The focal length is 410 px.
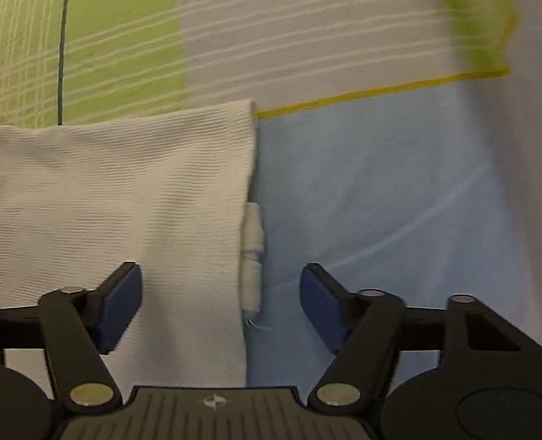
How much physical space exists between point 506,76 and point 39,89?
0.772 ft

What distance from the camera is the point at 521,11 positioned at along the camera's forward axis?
0.125 metres

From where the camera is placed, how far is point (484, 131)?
6.66 inches

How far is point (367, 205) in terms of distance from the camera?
0.174 m

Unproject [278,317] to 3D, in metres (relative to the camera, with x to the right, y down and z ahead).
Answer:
(0.004, 0.041, 0.174)

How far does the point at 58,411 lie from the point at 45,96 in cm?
19.1

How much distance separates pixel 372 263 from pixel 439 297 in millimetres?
34

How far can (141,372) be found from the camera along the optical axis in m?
0.179

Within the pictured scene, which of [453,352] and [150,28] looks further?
[150,28]

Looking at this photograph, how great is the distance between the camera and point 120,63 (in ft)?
0.624

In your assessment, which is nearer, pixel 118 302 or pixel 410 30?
pixel 118 302

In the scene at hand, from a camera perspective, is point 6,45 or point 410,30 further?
point 6,45

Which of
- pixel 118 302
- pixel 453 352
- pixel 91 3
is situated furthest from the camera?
pixel 91 3

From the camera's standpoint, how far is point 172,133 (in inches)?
7.26

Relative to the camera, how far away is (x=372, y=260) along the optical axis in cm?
17.2

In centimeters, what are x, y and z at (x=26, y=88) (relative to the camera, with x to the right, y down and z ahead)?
(-13.5, -7.2, 19.5)

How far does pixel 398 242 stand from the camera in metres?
0.171

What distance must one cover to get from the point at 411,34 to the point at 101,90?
0.513 ft

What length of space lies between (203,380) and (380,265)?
92 millimetres

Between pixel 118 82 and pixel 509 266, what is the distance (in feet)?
0.672

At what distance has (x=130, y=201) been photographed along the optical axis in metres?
0.185

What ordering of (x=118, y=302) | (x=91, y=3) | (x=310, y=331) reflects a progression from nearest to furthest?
1. (x=118, y=302)
2. (x=310, y=331)
3. (x=91, y=3)

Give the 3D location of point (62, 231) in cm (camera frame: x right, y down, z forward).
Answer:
(-10.2, 0.7, 18.7)
